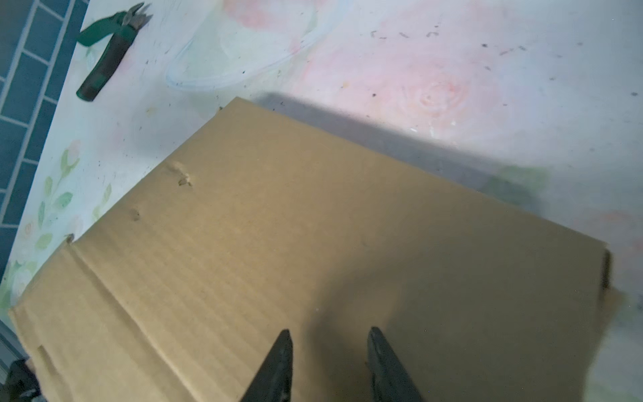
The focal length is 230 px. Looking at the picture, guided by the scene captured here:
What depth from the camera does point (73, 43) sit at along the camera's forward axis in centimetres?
48.9

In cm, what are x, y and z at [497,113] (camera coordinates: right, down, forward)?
(13.6, -7.2, 18.0)

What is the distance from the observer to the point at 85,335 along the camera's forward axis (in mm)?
121

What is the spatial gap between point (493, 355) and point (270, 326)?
0.096 metres

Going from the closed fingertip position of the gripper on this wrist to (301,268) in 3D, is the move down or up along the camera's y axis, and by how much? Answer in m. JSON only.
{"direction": "up", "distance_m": 0.022}

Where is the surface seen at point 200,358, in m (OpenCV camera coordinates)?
(-0.060, 0.065, 0.106)

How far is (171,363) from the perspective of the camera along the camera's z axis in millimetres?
108

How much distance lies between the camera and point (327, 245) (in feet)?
0.400

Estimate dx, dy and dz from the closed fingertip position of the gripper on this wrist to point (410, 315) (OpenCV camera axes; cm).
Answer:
(3.8, -0.7, 0.7)

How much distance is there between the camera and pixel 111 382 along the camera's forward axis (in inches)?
4.30

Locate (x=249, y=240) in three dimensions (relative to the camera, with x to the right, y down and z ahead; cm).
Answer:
(-4.5, 1.6, 13.0)

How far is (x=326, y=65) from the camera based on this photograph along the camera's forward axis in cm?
24.1

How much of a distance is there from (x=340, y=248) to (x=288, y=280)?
3.1 centimetres

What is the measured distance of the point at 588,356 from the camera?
0.090 meters

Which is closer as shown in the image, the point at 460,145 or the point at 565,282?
the point at 565,282

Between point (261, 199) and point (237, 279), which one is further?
point (261, 199)

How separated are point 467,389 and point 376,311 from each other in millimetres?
42

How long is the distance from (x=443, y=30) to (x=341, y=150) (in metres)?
0.160

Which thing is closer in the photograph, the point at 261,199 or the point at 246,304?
the point at 246,304

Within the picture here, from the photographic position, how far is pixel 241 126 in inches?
6.93

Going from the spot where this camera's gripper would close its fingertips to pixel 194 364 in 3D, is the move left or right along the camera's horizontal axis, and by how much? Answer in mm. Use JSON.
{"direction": "left", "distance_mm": 61}

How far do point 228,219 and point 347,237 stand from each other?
7.4 cm

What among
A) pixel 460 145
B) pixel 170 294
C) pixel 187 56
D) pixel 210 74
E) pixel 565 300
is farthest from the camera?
pixel 187 56

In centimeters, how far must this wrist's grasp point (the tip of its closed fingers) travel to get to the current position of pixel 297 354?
1.7

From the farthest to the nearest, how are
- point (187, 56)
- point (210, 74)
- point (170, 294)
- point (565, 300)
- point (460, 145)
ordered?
point (187, 56) > point (210, 74) > point (460, 145) > point (170, 294) > point (565, 300)

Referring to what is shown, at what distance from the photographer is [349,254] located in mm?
118

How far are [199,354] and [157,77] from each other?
39.4 cm
